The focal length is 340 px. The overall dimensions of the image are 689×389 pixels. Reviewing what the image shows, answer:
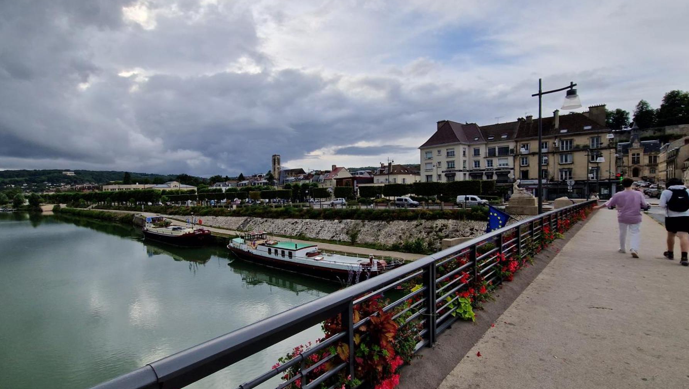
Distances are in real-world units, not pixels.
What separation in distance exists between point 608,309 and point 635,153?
93.4m

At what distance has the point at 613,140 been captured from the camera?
41.4 metres

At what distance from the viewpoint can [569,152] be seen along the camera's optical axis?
1747 inches

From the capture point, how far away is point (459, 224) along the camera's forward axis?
85.4 ft

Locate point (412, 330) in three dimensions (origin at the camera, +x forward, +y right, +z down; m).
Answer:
(3.17, 0.65, 1.28)

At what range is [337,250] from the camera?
2732 cm

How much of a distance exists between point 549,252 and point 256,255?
76.5 ft

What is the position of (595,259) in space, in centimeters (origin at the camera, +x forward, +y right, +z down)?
(706, 533, 139)

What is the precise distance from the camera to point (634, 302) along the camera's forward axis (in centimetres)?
455

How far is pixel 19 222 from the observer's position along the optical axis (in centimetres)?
7551

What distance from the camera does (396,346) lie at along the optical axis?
293cm

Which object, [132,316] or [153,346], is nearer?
[153,346]

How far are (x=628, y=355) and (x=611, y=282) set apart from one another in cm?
284

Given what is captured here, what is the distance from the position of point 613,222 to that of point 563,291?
1142 cm

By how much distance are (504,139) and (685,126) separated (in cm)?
6139

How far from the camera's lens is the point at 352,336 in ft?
8.06

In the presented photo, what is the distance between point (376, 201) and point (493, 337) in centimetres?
3431

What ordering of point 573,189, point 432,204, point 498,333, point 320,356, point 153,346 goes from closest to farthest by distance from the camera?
point 320,356 < point 498,333 < point 153,346 < point 432,204 < point 573,189

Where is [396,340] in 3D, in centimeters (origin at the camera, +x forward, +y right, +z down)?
(294, 46, 127)

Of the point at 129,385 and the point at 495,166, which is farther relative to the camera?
the point at 495,166

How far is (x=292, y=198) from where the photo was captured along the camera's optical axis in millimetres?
60445

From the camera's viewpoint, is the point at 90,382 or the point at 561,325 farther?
the point at 90,382

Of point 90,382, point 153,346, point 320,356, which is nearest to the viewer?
point 320,356
